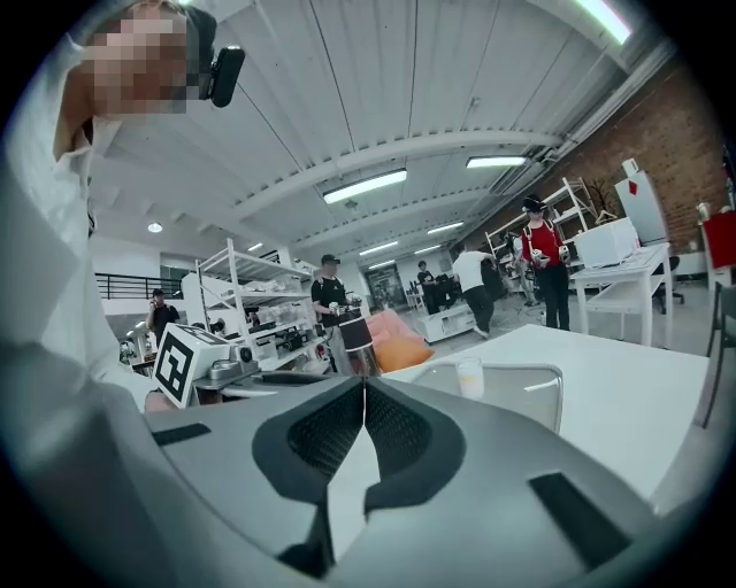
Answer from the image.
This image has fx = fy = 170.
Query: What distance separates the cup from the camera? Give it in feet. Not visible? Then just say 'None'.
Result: Approx. 1.0 feet.
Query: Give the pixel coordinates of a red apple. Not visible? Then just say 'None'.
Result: None
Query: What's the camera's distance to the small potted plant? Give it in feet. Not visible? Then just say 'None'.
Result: None
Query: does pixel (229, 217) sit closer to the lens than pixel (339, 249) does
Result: Yes.
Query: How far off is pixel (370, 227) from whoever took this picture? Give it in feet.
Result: Approx. 14.1 feet.
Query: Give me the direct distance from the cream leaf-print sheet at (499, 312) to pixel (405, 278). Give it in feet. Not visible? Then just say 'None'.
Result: None
